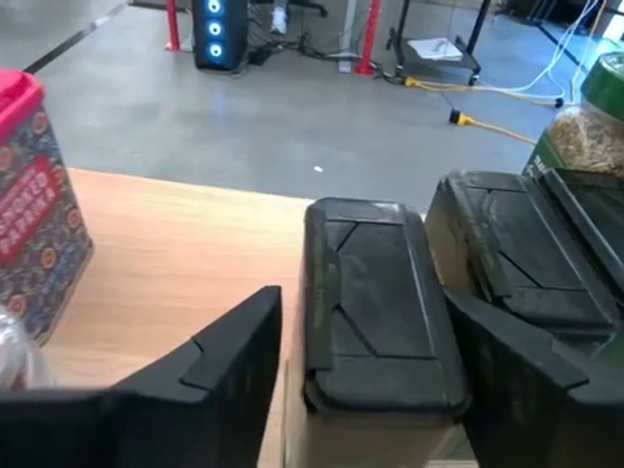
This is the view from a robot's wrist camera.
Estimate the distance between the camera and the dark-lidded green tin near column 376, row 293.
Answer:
8.8 cm from the camera.
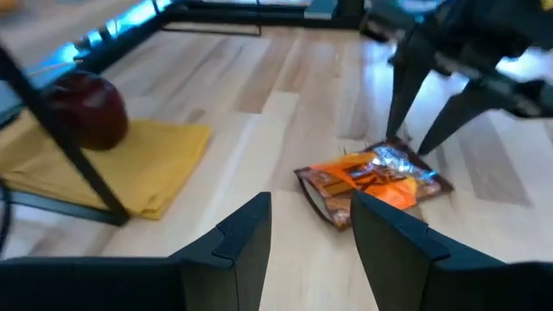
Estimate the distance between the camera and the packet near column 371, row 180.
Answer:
24.4 cm from the camera.
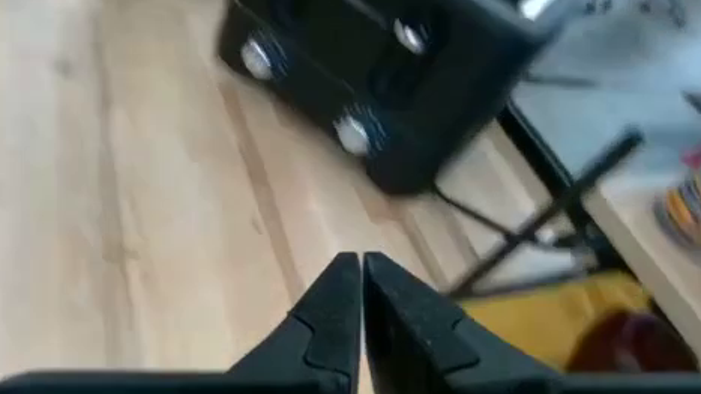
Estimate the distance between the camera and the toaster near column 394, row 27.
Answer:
33.8 cm from the camera.
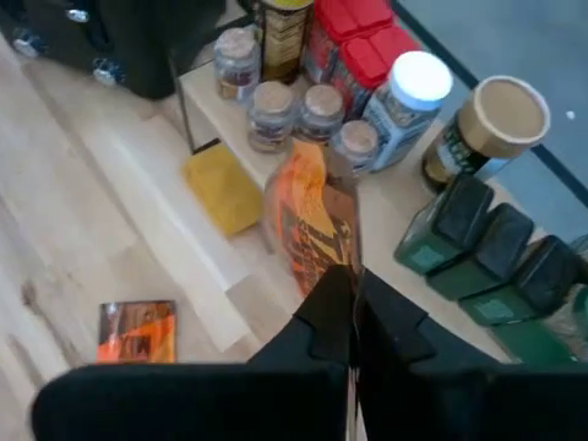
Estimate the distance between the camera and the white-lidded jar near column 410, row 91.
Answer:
27.7 cm from the camera.
